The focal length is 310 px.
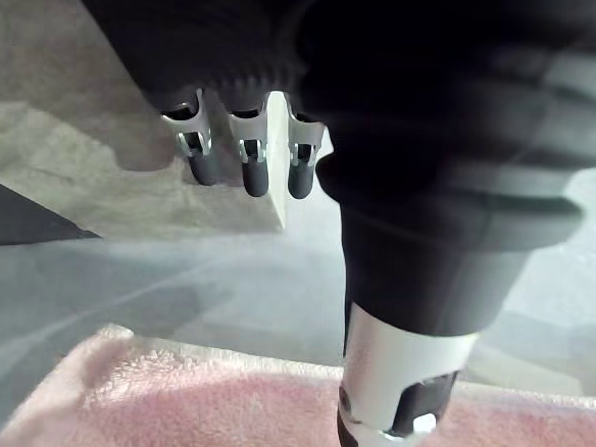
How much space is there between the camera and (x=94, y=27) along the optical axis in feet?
0.293

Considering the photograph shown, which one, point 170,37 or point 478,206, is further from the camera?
point 170,37

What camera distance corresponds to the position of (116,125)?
0.129m

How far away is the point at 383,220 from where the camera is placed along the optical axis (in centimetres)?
5.3

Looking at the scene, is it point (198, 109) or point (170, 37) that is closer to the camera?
point (170, 37)

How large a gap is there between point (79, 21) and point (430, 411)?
0.135 meters

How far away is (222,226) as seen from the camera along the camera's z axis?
22.2 centimetres

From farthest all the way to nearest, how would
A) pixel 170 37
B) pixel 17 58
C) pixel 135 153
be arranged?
pixel 135 153, pixel 17 58, pixel 170 37

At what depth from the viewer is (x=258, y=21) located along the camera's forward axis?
0.059 meters

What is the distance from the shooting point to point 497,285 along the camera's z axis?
0.179 feet

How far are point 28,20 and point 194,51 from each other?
0.057 m

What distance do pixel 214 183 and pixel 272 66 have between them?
9.6 cm

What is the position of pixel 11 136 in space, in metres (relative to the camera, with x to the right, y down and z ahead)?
(-0.120, -0.036, 0.136)

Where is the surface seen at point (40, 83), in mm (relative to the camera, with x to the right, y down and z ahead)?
(-86, -47, 109)

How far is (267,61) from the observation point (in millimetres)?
67

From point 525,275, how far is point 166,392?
8.73 inches

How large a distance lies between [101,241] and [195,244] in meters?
0.074

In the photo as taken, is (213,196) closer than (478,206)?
No

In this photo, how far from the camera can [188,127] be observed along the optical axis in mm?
130

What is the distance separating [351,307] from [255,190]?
105 mm

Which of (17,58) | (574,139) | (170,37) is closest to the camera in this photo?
(574,139)

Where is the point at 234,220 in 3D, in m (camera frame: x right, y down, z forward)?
(-0.043, -0.002, 0.211)

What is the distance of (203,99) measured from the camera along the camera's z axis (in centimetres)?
11.9
